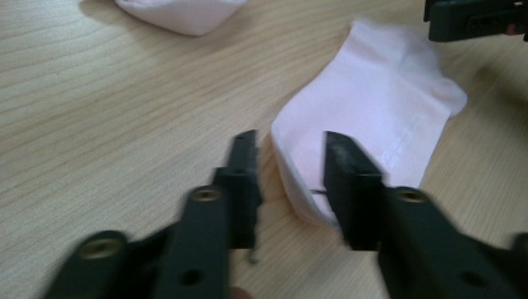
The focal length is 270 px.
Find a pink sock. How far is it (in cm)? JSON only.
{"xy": [381, 99], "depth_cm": 16.9}
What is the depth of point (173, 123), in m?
0.123
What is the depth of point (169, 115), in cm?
12.5
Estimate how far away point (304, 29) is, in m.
0.187
